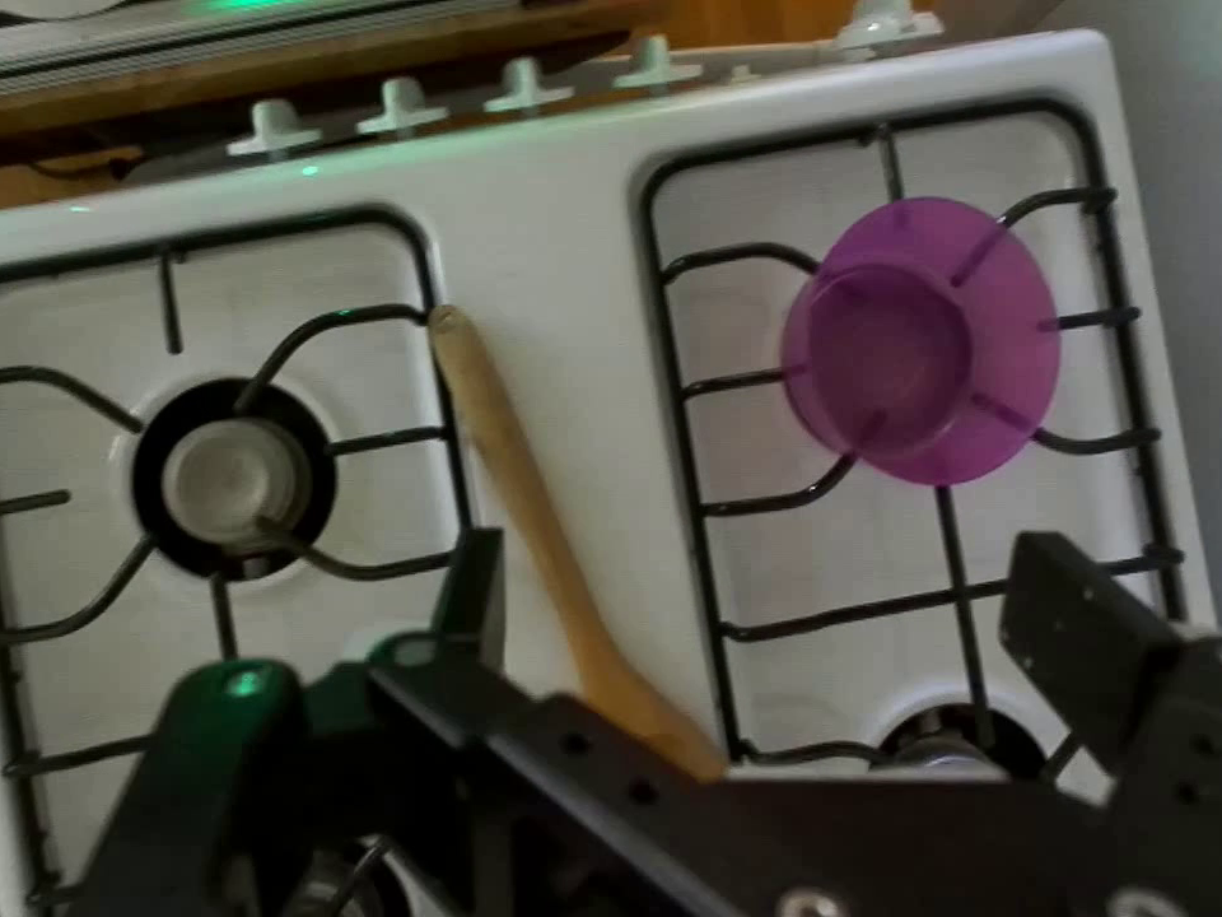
> Because of the purple bowl at (887, 368), which side of the frame is the safe lane, right or left?
a: right
b: left
b
> If a pan meant to centre the purple bowl at (887, 368) went the wrong way, which edge of the view would the purple bowl at (887, 368) drift toward, left or right?
a: right
b: left
a
